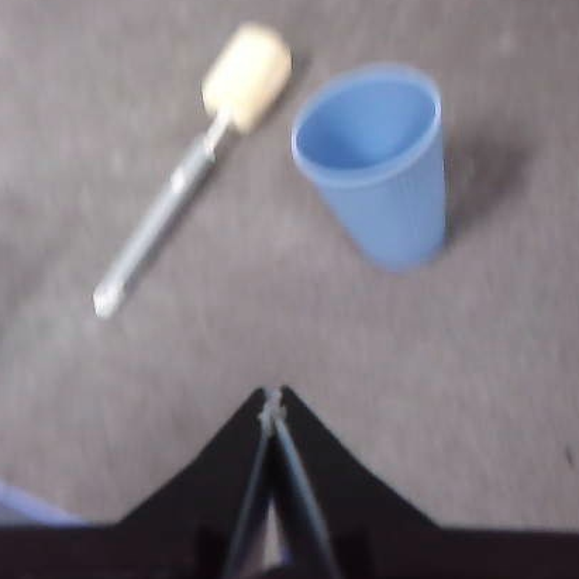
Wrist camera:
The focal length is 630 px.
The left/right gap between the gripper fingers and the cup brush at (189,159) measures 6.7 cm left.
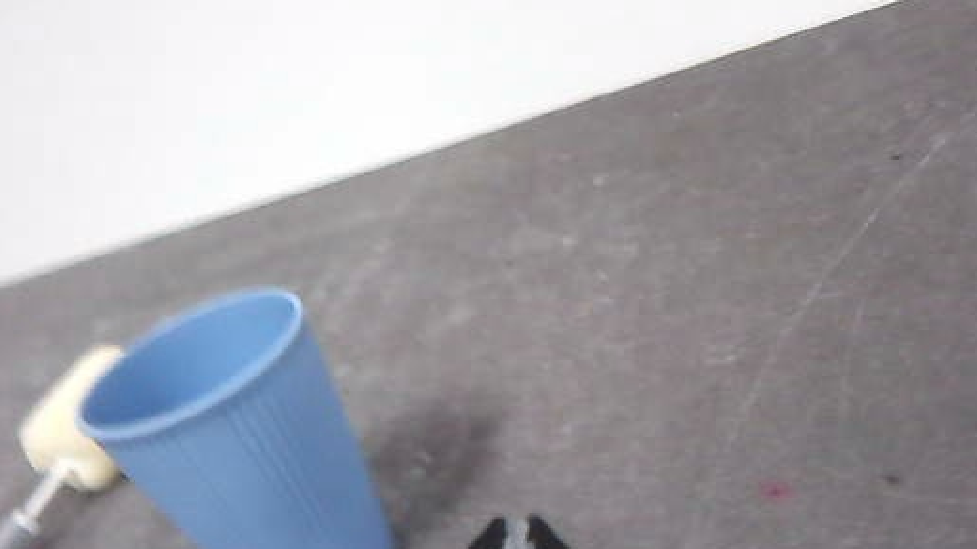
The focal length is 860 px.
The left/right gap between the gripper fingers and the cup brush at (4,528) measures 24.9 cm left.
